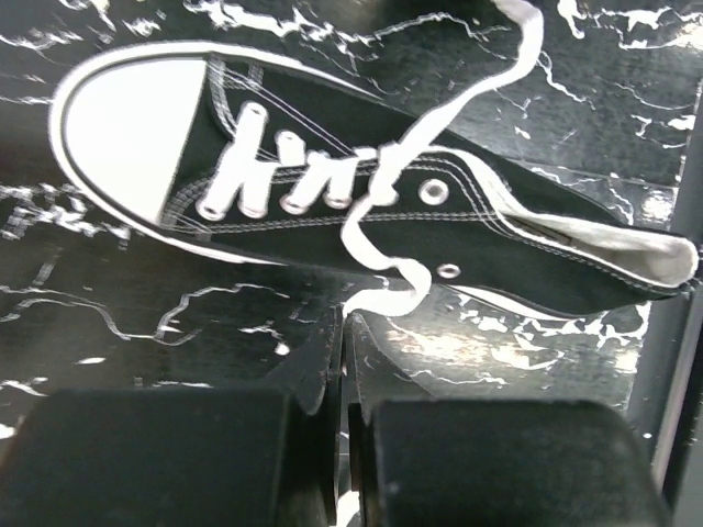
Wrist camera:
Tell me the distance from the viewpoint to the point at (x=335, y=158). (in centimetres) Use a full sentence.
The camera sees the point at (x=335, y=158) at a depth of 15.4 cm.
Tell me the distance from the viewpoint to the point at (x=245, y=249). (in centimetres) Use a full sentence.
The camera sees the point at (x=245, y=249) at a depth of 18.2 cm.
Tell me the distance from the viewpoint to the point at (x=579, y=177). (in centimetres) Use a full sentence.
The camera sees the point at (x=579, y=177) at a depth of 22.0 cm.
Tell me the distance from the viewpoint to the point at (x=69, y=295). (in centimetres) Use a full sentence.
The camera sees the point at (x=69, y=295) at a depth of 20.9 cm.
